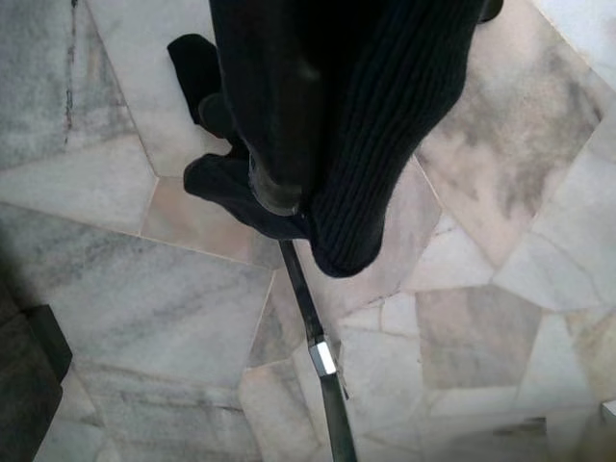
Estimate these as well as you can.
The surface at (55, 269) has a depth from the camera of 0.660 metres.
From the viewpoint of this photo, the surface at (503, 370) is 0.824 metres away.
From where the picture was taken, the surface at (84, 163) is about 0.609 metres away.
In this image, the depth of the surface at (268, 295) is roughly 0.708 metres.
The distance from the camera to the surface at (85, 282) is 0.672 metres.
